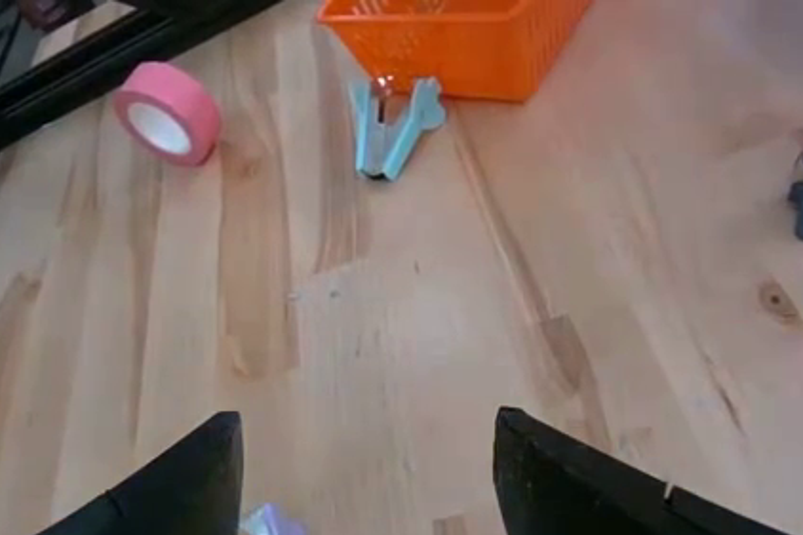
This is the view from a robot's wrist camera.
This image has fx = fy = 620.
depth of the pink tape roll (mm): 363
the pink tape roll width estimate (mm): 61
